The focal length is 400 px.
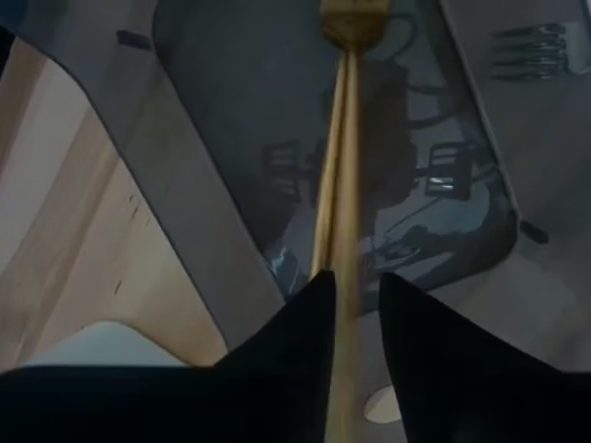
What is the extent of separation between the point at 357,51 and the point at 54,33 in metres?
0.14

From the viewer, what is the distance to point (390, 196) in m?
0.18

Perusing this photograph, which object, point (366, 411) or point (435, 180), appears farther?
point (366, 411)

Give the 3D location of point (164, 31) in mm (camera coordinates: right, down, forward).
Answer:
(-58, -84, 181)

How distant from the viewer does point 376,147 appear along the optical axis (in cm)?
18.0

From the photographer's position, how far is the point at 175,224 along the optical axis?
0.21m

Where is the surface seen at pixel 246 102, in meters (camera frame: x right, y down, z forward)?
(-0.022, -0.054, 0.184)

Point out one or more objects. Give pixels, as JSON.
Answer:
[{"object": "tan wooden utensil", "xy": [344, 148]}]

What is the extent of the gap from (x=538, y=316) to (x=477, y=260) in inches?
1.76

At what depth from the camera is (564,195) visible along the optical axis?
0.564ft

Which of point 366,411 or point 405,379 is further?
point 366,411

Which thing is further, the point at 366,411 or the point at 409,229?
the point at 366,411

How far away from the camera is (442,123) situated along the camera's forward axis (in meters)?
0.17

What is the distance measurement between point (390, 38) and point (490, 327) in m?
0.15

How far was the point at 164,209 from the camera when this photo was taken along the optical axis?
20.5 cm

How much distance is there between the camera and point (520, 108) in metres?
0.17

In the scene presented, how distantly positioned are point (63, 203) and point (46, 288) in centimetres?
5.2

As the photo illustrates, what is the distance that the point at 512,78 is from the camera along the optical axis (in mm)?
163
